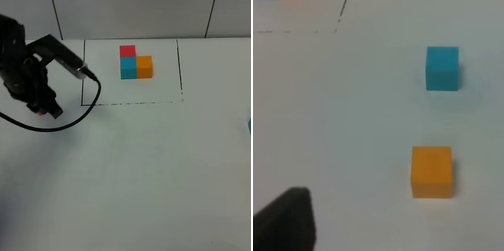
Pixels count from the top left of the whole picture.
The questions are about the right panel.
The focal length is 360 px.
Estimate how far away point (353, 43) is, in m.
0.458
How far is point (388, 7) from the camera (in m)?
0.502
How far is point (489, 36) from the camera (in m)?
0.470
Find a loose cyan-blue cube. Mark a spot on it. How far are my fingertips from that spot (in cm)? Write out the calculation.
Where the fingertips would meet: pixel (433, 199), depth ≈ 12.0 cm
Loose cyan-blue cube: pixel (442, 68), depth ≈ 38.8 cm
Ahead = object depth - fingertip depth = 38.8 - 12.0 = 26.8 cm
Right of the fingertips ≈ 1.6 cm
Down from the fingertips ≈ -7.4 cm
Total distance = sqrt(ahead^2 + right^2 + down^2) = sqrt(26.8^2 + 1.6^2 + (-7.4)^2) = 27.8 cm
